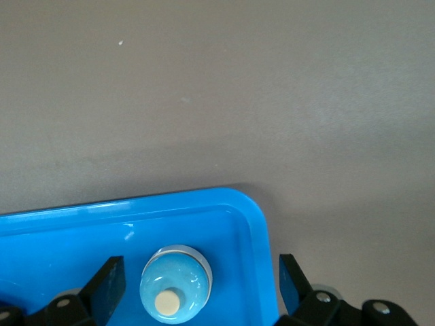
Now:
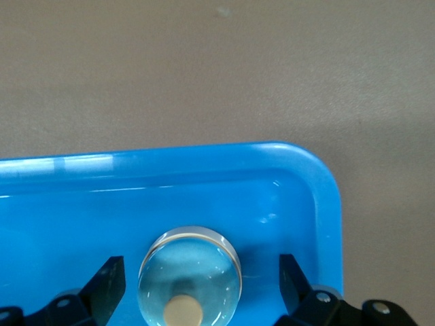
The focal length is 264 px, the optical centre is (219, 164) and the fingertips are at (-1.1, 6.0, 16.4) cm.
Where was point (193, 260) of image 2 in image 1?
[176, 268]
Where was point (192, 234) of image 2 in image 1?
[176, 250]
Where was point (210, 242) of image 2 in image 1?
[187, 255]
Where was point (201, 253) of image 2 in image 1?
[180, 263]
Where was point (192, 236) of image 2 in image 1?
[175, 252]
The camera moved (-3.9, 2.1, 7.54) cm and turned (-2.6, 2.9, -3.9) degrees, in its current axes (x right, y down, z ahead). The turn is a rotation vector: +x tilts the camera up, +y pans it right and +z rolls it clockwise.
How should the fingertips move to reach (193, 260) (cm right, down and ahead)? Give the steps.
Match in image 1: (176, 268)
Lens distortion: small
With the camera's turn undone = (176, 268) rotated by (2.6, -2.9, 3.9) degrees = (156, 252)
Parallax in x = 156 − 193 = -37 px
Pixels from centre = 156 − 219 = -63 px
Depth = (focal length × move right − pixels from centre × move ahead) ÷ parallax = (264 × (-3.9) − (-63) × 7.54) ÷ (-37) = (-1029.6 − (-475.02)) ÷ (-37) = -554.58 ÷ (-37) = 15.0 cm
Right of the camera = (x − centre x) × depth ÷ focal length = (193 − 219) × 15.0 ÷ 264 = -1.5 cm
Down from the camera = (y − centre y) × depth ÷ focal length = (260 − 164) × 15.0 ÷ 264 = 5.5 cm
Offset = (right, down, depth) − fingertips = (-1.5, 5.5, 15.0) − (-1.1, 6.0, 16.4) = (-0.4, -0.5, -1.4) cm
Is that point where the fingertips would close? yes
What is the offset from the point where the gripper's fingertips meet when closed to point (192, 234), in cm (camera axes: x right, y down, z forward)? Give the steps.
Match in image 1: (176, 250)
Lens distortion: small
With the camera's turn undone = (176, 250) rotated by (2.6, -2.9, 3.9) degrees = (157, 234)
Parallax in x = 157 − 192 = -35 px
Pixels from centre = 157 − 219 = -62 px
Depth = (focal length × move right − pixels from centre × move ahead) ÷ parallax = (264 × (-3.9) − (-62) × 7.54) ÷ (-35) = (-1029.6 − (-467.48)) ÷ (-35) = -562.12 ÷ (-35) = 16.1 cm
Right of the camera = (x − centre x) × depth ÷ focal length = (192 − 219) × 16.1 ÷ 264 = -1.6 cm
Down from the camera = (y − centre y) × depth ÷ focal length = (234 − 164) × 16.1 ÷ 264 = 4.3 cm
Offset = (right, down, depth) − fingertips = (-1.6, 4.3, 16.1) − (-1.1, 6.0, 16.4) = (-0.5, -1.7, -0.3) cm
Is that point where the fingertips would close? maybe
